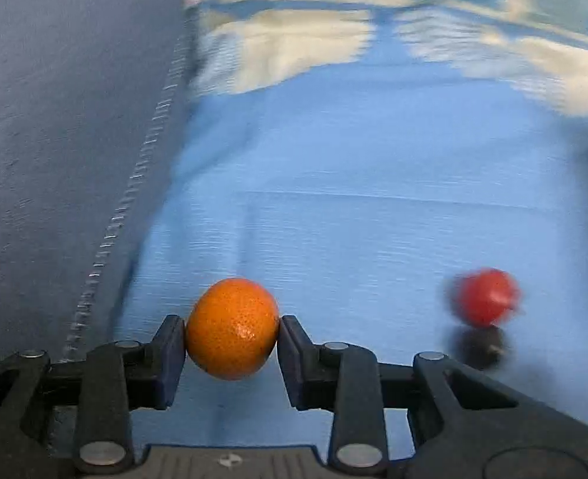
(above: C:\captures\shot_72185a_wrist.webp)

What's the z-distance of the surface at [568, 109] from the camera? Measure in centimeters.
33.8 centimeters.
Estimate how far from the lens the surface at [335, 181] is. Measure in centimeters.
28.8 centimeters.
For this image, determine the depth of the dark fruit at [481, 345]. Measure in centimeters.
20.8 centimeters.
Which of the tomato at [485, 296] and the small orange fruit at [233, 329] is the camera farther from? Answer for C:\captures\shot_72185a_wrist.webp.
The tomato.
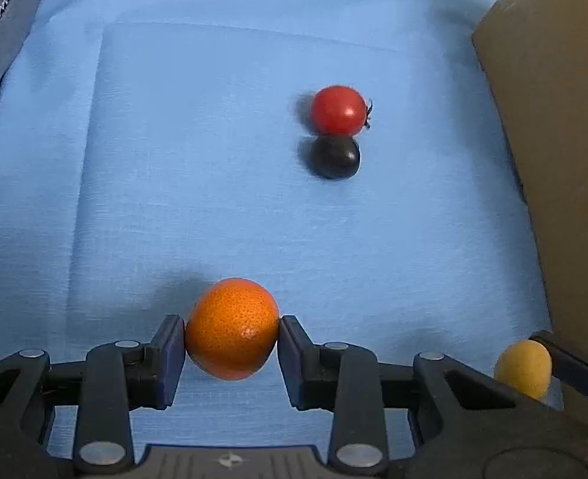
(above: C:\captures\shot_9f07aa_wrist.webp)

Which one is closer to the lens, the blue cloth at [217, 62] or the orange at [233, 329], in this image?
The orange.
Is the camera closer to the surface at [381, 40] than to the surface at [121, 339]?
No.
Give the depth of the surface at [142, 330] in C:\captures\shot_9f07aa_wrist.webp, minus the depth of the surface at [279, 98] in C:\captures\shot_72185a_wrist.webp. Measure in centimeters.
-14.8 centimeters.
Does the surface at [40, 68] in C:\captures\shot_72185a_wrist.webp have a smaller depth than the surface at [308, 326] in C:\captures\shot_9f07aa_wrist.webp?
Yes.
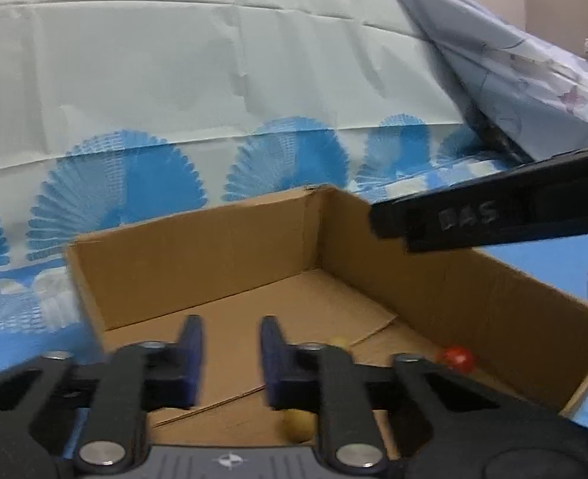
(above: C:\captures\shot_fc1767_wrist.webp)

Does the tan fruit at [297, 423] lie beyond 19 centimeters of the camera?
Yes.
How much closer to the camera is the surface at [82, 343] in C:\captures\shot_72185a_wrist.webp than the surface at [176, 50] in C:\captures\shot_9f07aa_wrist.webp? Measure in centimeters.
5.7 centimeters.
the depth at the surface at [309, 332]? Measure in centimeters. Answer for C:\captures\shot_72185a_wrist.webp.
22.9 centimeters.
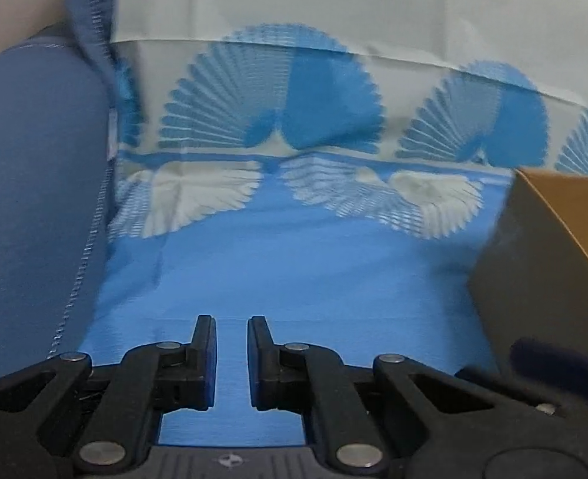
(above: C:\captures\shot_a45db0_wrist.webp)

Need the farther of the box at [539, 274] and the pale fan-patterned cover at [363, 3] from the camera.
The pale fan-patterned cover.
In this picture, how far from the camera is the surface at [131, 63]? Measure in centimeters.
44.4 centimeters.
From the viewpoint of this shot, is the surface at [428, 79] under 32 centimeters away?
No.
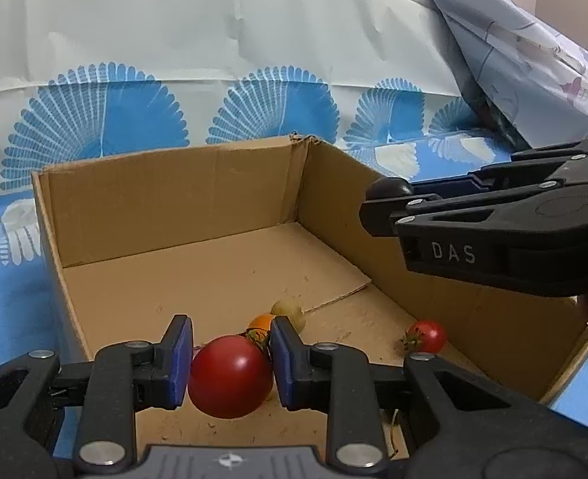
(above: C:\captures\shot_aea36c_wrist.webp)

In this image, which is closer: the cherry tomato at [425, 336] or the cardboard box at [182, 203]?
The cherry tomato.
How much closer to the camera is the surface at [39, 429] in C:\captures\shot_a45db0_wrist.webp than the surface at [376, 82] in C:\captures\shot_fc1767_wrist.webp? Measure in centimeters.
79.4 centimeters.
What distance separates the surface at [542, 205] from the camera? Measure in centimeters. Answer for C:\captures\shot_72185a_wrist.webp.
28.0 centimeters.
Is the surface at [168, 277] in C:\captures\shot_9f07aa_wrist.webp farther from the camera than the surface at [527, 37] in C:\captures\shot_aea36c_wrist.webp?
No.
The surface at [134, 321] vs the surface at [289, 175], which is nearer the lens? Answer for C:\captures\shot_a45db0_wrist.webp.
The surface at [134, 321].
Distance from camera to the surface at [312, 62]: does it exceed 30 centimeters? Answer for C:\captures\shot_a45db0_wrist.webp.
Yes.
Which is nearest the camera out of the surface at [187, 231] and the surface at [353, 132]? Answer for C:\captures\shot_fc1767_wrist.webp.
The surface at [187, 231].
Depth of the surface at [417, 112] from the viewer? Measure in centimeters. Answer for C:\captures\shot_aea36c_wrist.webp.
95.2 centimeters.
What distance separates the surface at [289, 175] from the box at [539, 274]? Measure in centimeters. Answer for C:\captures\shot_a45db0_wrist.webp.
32.3 centimeters.
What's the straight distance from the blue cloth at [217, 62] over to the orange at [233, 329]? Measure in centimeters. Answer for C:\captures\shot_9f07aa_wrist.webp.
18.1 centimeters.
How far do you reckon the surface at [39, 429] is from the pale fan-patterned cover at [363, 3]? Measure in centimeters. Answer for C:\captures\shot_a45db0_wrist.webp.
53.1 centimeters.
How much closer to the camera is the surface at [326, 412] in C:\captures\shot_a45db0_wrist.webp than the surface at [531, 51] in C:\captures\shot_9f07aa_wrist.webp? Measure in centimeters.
19.7 centimeters.
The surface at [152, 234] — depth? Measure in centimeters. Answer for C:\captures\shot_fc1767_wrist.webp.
37.9 centimeters.
